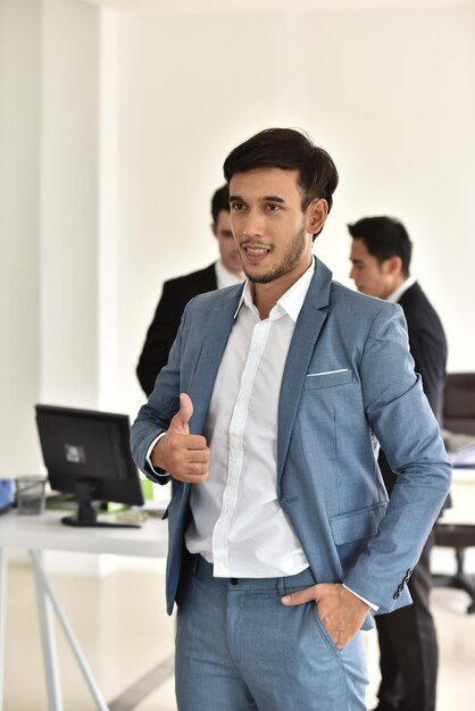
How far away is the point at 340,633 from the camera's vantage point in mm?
1808

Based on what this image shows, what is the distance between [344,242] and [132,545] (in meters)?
3.45

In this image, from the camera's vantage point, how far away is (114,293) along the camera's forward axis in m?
6.30

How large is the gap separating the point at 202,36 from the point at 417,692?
407 centimetres

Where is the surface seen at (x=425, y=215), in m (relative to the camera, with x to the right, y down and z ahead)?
(1.11, -0.83, 6.34)

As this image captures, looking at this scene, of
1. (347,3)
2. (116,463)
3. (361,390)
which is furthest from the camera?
(347,3)

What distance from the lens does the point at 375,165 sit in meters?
6.34

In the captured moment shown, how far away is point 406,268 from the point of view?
3803 millimetres

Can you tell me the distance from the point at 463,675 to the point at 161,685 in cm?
129

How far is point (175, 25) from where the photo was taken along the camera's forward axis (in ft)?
20.5

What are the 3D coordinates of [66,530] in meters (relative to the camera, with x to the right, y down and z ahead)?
(-0.55, 0.56, 3.44)

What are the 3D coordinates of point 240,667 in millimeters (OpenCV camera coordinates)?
(5, 542, 1873)

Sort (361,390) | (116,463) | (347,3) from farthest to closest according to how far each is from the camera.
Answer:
1. (347,3)
2. (116,463)
3. (361,390)

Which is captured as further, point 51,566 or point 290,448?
point 51,566

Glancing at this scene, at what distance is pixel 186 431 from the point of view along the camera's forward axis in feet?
6.25

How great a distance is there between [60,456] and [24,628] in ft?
6.49

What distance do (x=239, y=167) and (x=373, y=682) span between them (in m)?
3.13

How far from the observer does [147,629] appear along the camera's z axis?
5.26 metres

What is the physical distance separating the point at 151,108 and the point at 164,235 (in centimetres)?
74

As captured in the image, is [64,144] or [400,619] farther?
[64,144]

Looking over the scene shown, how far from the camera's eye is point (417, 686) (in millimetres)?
3615

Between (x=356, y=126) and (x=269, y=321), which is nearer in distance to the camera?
(x=269, y=321)

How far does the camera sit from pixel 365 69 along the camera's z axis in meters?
6.25
